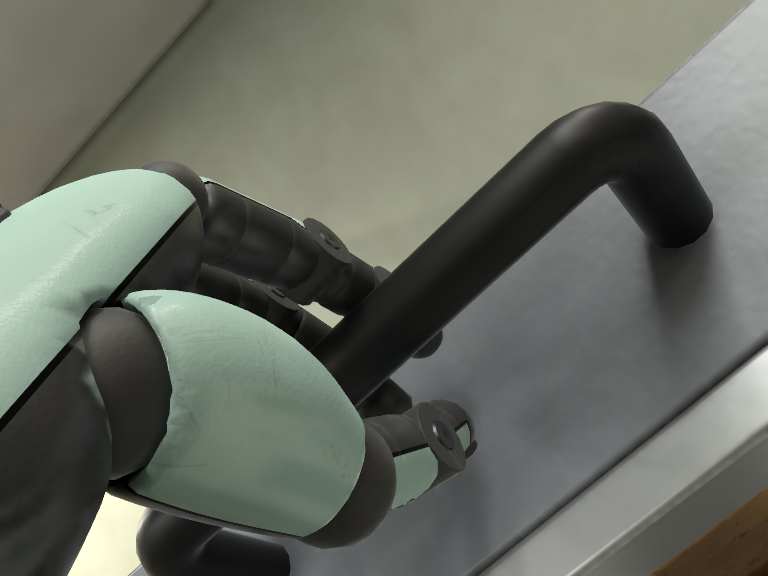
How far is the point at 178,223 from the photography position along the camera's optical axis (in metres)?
0.101

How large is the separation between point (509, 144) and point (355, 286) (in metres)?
2.112

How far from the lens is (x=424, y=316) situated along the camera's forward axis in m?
0.147

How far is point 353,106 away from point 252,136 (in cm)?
35.5

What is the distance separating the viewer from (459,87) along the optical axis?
2.221 m

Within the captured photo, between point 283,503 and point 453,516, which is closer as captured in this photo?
point 283,503

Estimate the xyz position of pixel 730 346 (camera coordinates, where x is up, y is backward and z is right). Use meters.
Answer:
(-0.012, -0.151, 0.071)

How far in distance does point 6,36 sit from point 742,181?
7.178 ft

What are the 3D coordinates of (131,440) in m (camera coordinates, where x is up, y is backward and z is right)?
(-0.016, -0.075, -0.026)

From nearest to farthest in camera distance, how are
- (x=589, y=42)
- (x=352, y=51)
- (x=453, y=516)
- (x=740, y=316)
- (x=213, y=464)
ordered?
(x=213, y=464), (x=740, y=316), (x=453, y=516), (x=589, y=42), (x=352, y=51)

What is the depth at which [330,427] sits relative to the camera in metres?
0.091

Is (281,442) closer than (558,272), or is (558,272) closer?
(281,442)

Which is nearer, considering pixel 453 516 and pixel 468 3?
pixel 453 516

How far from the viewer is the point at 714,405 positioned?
0.485ft

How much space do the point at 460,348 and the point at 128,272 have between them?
119 mm

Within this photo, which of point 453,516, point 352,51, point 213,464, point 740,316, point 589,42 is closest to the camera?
point 213,464

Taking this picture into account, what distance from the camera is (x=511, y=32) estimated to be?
217.6 centimetres

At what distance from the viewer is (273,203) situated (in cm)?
238.8

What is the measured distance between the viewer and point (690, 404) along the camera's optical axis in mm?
152

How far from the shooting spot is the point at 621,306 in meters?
0.170

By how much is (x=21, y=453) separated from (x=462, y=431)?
0.311ft

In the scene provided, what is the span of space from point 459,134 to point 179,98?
37.89 inches

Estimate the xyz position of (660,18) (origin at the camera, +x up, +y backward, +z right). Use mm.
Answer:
(760, -2069, 780)
